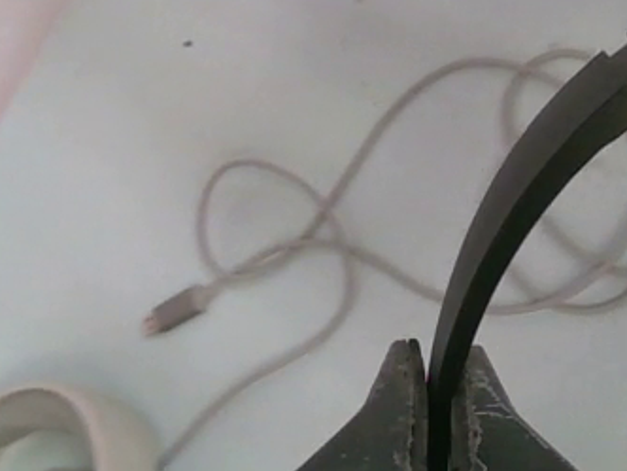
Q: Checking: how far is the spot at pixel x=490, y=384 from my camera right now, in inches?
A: 4.6 in
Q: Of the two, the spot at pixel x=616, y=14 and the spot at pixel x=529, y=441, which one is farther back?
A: the spot at pixel x=616, y=14
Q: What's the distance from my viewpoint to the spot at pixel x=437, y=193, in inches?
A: 18.0 in
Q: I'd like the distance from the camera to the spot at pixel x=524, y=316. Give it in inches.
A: 16.2 in
